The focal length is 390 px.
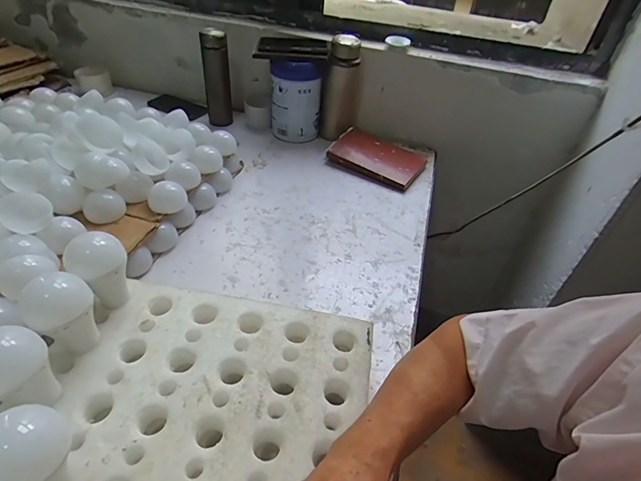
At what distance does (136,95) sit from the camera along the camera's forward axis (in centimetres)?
112.3

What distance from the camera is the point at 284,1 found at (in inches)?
38.29

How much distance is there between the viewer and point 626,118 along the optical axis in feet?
2.10

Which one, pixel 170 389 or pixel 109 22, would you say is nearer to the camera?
pixel 170 389

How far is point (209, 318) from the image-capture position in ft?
1.65

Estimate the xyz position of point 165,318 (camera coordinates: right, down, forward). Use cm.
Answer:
(-19.7, 9.9, 49.6)

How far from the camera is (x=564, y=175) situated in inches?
34.40

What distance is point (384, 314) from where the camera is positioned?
619 millimetres

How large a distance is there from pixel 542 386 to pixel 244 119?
3.112ft

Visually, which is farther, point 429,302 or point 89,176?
point 429,302

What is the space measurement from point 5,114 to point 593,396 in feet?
3.48

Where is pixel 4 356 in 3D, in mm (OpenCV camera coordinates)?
(-292, 107, 362)

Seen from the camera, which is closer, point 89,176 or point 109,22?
point 89,176

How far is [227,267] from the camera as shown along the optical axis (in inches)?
26.45

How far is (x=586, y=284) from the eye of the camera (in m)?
0.82

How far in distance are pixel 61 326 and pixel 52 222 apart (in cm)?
23.8

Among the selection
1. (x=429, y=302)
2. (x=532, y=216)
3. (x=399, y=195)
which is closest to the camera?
(x=399, y=195)

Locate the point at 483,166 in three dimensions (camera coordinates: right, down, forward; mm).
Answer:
(416, -188, 998)

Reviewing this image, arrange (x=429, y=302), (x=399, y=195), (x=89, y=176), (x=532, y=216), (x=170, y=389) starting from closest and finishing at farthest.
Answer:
(x=170, y=389), (x=89, y=176), (x=399, y=195), (x=532, y=216), (x=429, y=302)

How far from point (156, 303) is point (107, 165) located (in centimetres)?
29.7

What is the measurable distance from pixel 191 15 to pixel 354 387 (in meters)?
1.03

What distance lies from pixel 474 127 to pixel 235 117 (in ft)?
2.05

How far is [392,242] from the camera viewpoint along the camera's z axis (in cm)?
74.9
